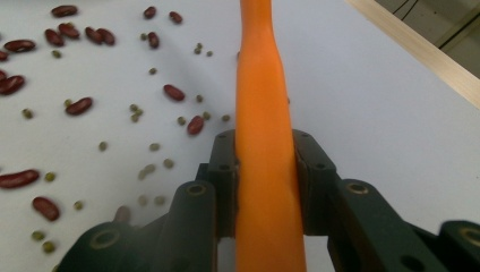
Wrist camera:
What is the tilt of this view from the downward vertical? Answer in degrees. 32°.
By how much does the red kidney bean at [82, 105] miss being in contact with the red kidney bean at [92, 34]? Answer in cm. 5.1 cm.
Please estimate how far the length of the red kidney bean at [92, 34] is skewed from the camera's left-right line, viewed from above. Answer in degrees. 28°.
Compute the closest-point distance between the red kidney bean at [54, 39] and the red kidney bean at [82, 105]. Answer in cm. 5.2 cm.
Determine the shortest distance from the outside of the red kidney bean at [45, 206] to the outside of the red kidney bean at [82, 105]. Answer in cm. 5.0 cm.
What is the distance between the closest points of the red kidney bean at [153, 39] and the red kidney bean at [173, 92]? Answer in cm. 4.1 cm.
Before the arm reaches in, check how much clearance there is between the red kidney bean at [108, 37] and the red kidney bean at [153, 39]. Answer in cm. 2.3 cm.
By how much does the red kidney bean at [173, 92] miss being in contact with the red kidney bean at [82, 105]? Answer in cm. 4.4 cm.
